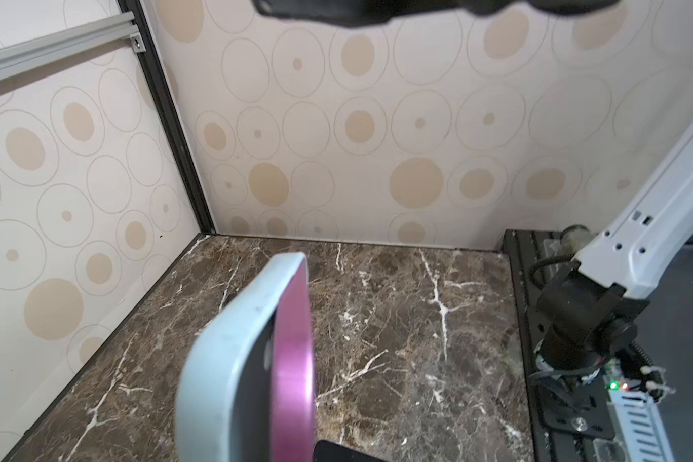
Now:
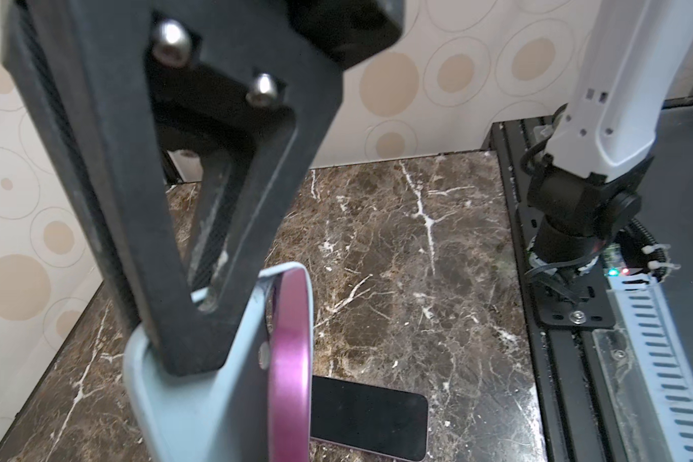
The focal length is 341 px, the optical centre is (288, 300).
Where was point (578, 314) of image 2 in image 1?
[580, 421]
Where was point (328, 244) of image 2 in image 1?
[347, 315]
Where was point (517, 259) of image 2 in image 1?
[524, 358]
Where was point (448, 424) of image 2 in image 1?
out of view
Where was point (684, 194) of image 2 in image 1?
[678, 324]
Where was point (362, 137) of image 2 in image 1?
[387, 221]
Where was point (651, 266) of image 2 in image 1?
[649, 386]
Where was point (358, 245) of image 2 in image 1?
[376, 321]
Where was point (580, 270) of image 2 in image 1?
[582, 379]
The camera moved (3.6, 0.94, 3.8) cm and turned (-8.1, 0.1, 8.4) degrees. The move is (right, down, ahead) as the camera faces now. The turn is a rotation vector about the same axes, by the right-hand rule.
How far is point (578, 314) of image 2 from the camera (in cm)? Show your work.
Match in image 1: (580, 421)
Lens distortion: small, but non-square pixels can throw off triangulation
Depth ≈ 37.9 cm
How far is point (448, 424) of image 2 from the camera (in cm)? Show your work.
Match in image 1: out of view, so can't triangulate
Depth ≈ 36.5 cm
